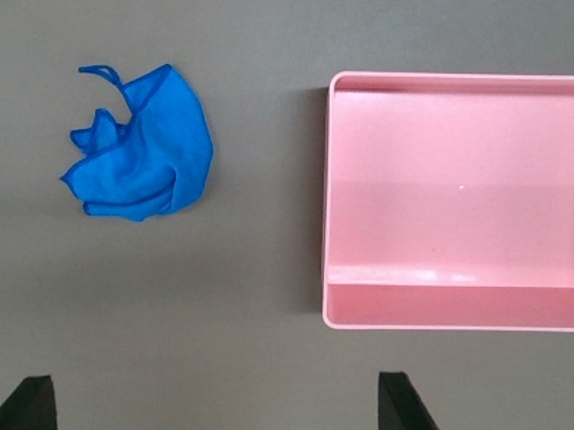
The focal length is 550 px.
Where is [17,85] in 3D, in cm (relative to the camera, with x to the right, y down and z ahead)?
(-29.3, -14.0, 57.2)

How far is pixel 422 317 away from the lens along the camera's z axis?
0.559 m

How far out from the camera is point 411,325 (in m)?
0.542

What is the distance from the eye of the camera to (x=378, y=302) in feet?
1.934

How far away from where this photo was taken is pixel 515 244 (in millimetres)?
629

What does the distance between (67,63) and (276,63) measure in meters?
0.225

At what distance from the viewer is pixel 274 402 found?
0.660m

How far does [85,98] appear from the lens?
57.9 cm

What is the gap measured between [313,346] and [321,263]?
10.7 cm

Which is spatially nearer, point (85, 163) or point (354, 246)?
point (85, 163)

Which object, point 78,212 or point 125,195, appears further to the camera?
point 78,212

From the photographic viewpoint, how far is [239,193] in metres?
0.607

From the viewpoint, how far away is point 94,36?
0.565 m

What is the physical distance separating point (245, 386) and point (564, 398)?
1.229ft

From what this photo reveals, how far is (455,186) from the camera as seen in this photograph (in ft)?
2.008

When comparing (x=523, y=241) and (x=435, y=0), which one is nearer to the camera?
(x=435, y=0)

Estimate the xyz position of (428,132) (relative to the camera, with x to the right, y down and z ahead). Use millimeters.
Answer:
(152, -89, 598)

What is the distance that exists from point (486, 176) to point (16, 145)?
518 millimetres

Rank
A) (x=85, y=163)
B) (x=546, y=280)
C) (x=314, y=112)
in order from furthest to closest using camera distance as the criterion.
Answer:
(x=546, y=280) → (x=314, y=112) → (x=85, y=163)

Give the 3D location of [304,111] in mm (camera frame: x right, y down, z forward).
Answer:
(19, -112, 591)

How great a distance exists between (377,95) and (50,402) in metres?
0.503

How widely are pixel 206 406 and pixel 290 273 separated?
19.2 centimetres

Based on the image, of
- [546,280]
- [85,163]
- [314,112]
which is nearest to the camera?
[85,163]
